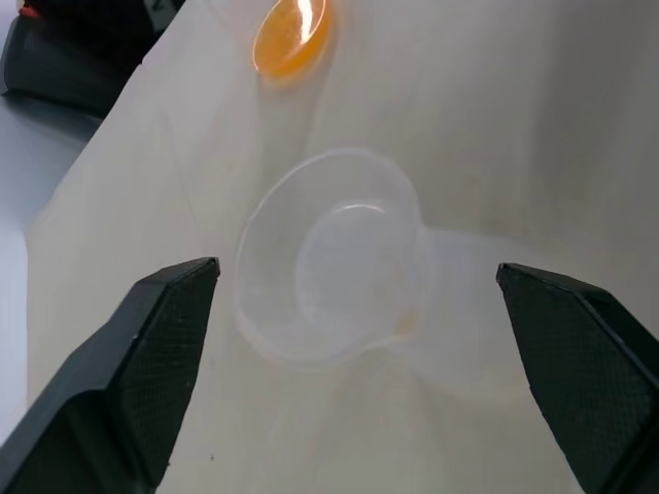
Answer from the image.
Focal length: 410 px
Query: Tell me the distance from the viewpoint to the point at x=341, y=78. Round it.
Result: 0.33 m, roughly.
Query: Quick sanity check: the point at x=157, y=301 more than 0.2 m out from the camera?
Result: no
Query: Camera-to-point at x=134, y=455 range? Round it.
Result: Maybe 0.06 m.
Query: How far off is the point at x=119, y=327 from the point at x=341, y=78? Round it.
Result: That's roughly 0.30 m.
